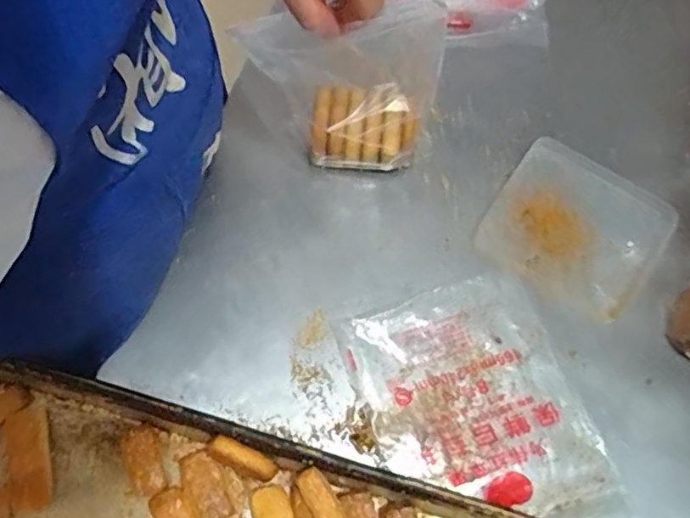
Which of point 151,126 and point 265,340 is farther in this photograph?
point 265,340

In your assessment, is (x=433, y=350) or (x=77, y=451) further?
(x=433, y=350)

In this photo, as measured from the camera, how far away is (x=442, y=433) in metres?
0.513

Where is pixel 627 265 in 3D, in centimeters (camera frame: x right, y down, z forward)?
(25.0, 0.7, 57.9)

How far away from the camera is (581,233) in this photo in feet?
1.902

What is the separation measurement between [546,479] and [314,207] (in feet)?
1.013

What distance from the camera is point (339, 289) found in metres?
0.555

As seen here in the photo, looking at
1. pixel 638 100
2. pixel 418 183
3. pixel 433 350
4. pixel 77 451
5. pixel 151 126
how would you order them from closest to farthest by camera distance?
pixel 151 126 < pixel 77 451 < pixel 433 350 < pixel 418 183 < pixel 638 100

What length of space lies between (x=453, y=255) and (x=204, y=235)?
230 mm

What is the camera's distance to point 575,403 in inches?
20.77

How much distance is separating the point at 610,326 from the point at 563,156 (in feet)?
0.535

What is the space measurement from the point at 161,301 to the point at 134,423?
0.354ft

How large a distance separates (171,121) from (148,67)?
4.9 cm

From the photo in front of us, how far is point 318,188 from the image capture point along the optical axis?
59.4cm

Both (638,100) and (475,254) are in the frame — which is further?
(638,100)

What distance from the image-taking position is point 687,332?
1.772ft

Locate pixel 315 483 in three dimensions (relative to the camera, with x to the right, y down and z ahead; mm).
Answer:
(-23, 171, 453)

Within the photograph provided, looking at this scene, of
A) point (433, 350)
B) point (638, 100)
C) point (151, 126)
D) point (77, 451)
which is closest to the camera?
point (151, 126)

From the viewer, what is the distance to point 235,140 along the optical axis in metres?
0.589

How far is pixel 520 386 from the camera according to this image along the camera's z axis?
529 millimetres

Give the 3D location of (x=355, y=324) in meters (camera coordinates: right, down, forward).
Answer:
(0.007, 0.058, 0.530)

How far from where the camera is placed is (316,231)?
0.578m

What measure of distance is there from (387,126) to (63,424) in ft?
1.253
